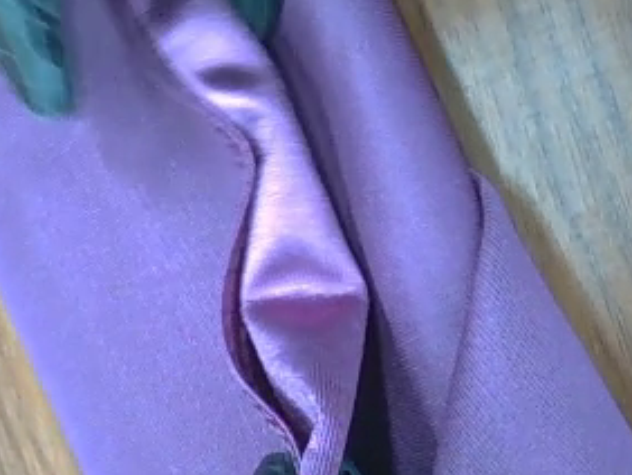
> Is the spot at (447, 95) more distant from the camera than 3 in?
Yes.
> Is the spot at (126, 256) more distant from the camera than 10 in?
No.
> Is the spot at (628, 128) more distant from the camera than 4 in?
Yes.
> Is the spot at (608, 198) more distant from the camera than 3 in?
Yes.
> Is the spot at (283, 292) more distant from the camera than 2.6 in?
Yes.
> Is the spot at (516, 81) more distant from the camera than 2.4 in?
Yes.
